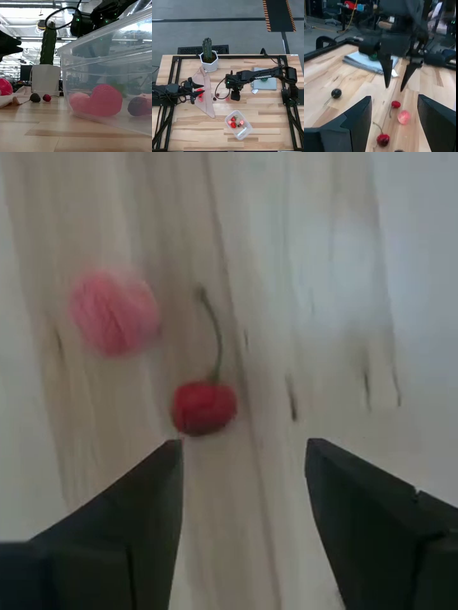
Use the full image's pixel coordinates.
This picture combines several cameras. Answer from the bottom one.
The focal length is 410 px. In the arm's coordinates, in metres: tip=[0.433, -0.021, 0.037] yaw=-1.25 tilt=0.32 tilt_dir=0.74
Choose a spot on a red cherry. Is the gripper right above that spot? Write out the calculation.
Red cherry: at (205, 407)
Where the gripper would land: (250, 424)
Error right in the picture ≈ -0.015 m
Error up in the picture ≈ 0.008 m
Picture right, in the arm's axes = (cos(yaw), sin(yaw)) = (cos(-1.25), sin(-1.25)) = (0.315, -0.949)
Picture up, in the arm's axes = (-sin(yaw), cos(yaw)) = (0.949, 0.315)
Move = error right * picture right + error up * picture up = -0.015 * (0.315, -0.949) + 0.008 * (0.949, 0.315) = (0.003, 0.017) m
New position = tip + move = (0.433, -0.021) + (0.003, 0.017) = (0.436, -0.004) m
Length of the move = sqrt(0.003^2 + 0.017^2) = 0.017 m
Lined up (within 0.02 m)? 0.017 < 0.02, so yes
